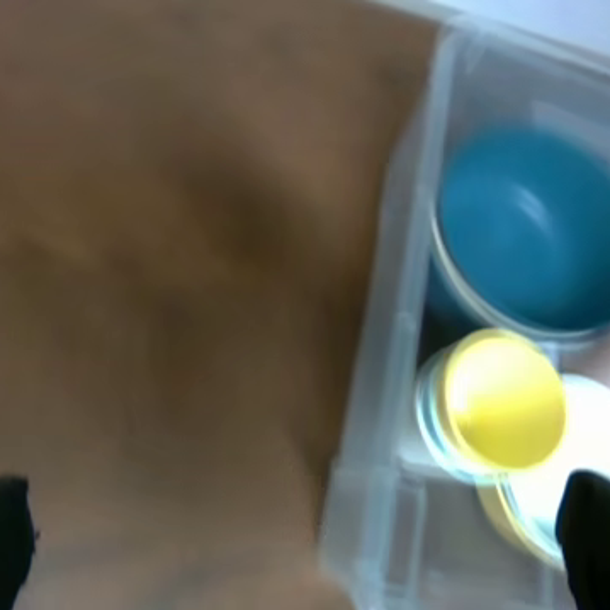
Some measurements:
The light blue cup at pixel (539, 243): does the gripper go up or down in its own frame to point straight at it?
Down.
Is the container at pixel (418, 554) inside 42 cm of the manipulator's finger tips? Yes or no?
Yes.
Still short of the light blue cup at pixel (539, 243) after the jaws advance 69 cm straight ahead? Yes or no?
No.
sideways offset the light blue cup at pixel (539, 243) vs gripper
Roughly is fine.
8 in to the right.
